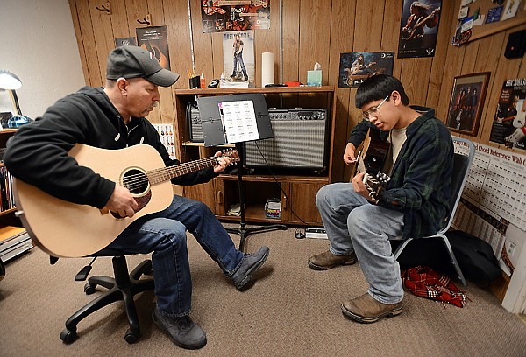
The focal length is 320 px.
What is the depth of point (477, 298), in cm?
163.7
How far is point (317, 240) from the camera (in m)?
2.25
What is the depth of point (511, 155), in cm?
154.7
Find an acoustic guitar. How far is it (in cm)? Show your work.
Location: (91, 220)
Edges: (28, 232), (233, 150)
Size in the image = √((233 − 28)² + (232 − 150)²) = 221 px
Actual size ≈ 85.9 cm
Depth = focal length × actual size ÷ size in the image = 320 × 85.9 ÷ 221 = 124.4 cm
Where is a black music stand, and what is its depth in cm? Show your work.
Location: (220, 137)
Edges: (227, 95), (243, 248)
Size in the image = √((243 − 227)² + (248 − 95)²) = 154 px
Actual size ≈ 93.2 cm
Depth = focal length × actual size ÷ size in the image = 320 × 93.2 ÷ 154 = 193.7 cm
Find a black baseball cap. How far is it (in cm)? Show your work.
Location: (138, 66)
Edges: (108, 57), (178, 78)
Size in the image = √((178 − 108)² + (78 − 57)²) = 73 px
Actual size ≈ 30.5 cm
Depth = focal length × actual size ÷ size in the image = 320 × 30.5 ÷ 73 = 133.7 cm
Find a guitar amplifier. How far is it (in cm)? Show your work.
Location: (292, 141)
Edges: (245, 159), (326, 128)
Size in the image = √((326 − 245)² + (159 − 128)²) = 87 px
Actual size ≈ 60.3 cm
Depth = focal length × actual size ÷ size in the image = 320 × 60.3 ÷ 87 = 221.8 cm
